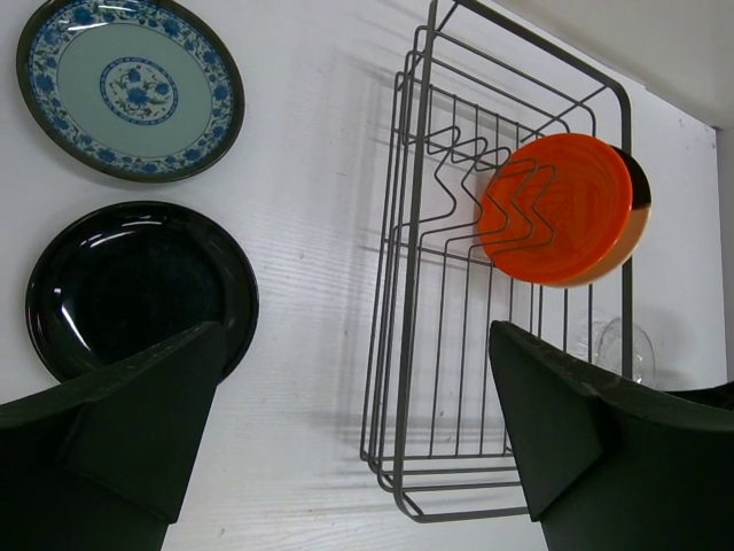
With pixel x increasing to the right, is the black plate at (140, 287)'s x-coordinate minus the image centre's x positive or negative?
negative
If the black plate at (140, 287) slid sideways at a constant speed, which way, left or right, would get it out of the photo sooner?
left
